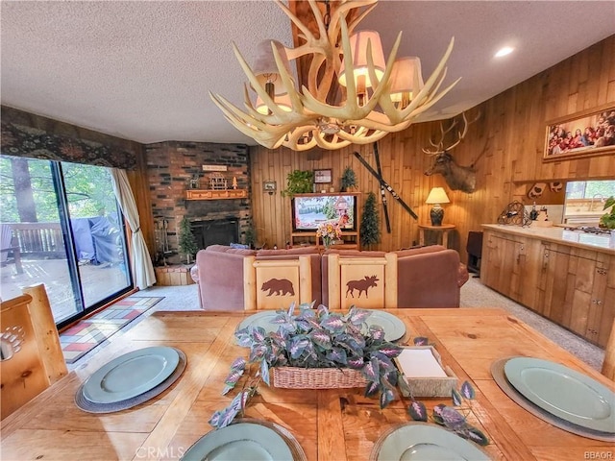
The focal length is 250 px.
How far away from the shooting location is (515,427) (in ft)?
2.26

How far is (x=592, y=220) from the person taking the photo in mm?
2914

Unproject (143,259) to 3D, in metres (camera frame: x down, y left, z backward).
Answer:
(0.47, 2.64, -4.09)

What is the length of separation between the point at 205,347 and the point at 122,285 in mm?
3902

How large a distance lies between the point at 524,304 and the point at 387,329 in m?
2.92

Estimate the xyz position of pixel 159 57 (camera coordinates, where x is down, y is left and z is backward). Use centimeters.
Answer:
(-128, 109, -187)

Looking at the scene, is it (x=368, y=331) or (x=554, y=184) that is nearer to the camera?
(x=368, y=331)

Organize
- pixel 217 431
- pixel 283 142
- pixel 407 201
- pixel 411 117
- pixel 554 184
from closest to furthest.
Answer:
pixel 217 431
pixel 411 117
pixel 283 142
pixel 554 184
pixel 407 201

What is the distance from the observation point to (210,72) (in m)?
2.16

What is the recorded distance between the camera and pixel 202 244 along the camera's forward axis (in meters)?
4.73

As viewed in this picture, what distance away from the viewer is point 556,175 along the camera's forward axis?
2863 mm

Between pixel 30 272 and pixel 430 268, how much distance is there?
4273 mm

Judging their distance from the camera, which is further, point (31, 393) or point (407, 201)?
point (407, 201)

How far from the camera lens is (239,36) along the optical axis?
1.72 meters

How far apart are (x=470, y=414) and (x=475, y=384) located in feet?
0.47

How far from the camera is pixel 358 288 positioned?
5.15ft

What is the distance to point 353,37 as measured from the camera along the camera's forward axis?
121 cm

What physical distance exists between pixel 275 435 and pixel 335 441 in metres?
0.16

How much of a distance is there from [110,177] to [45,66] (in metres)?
2.18

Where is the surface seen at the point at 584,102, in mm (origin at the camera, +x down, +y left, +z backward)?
(-1276, -2758, -2521)

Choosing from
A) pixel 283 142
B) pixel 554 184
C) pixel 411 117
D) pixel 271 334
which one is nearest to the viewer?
pixel 271 334

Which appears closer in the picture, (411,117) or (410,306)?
(411,117)

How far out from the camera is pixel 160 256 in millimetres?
4469
